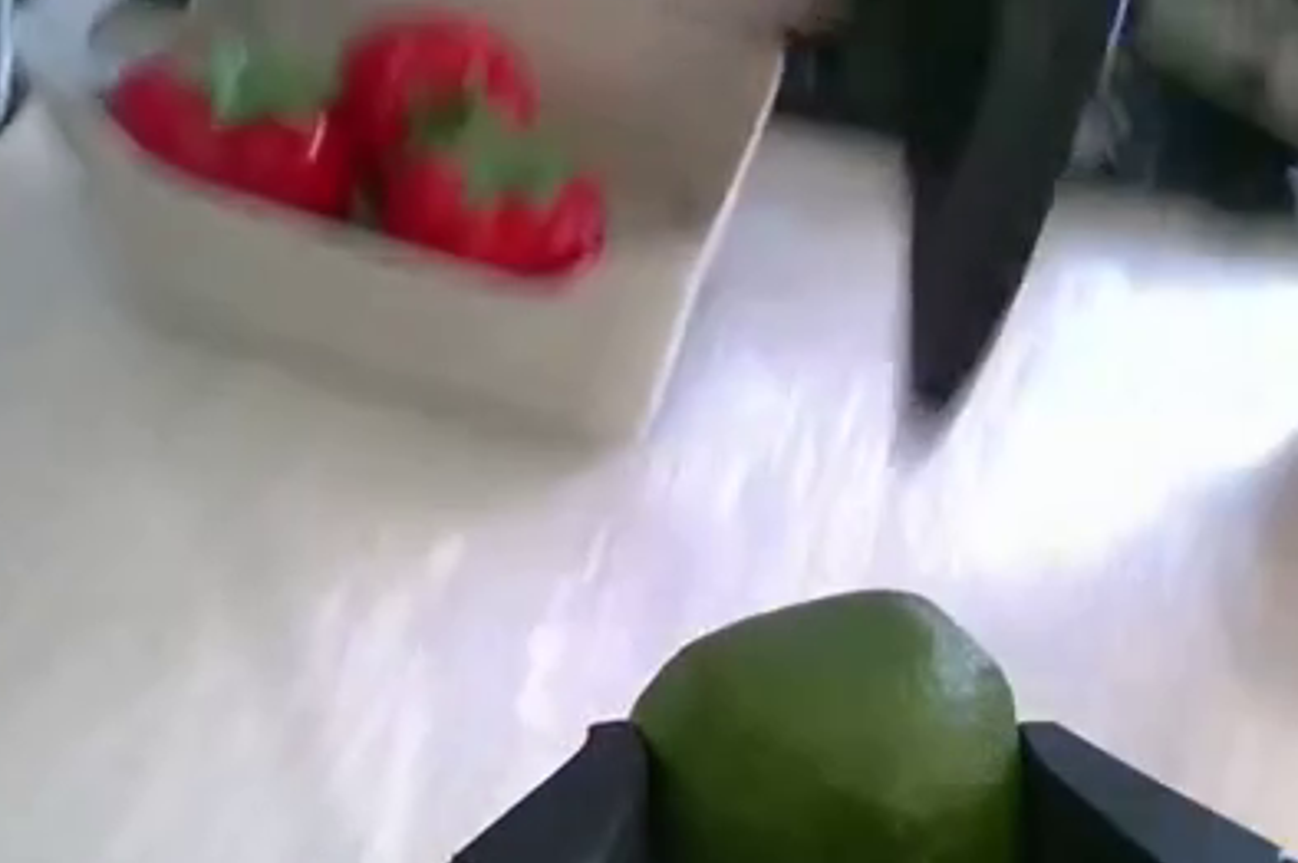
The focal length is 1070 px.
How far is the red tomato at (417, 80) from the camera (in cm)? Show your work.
Actual span: about 6.1 cm
Edge pixels: (341, 100), (520, 54)
Span in the image = sqrt((520 - 341)^2 + (100 - 54)^2) = 185 px
Distance from the camera = focal length * actual span / span in the image = 1070 * 6.1 / 185 = 35.3 cm
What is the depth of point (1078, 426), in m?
0.419
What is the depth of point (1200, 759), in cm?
33.6
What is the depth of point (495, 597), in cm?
31.3
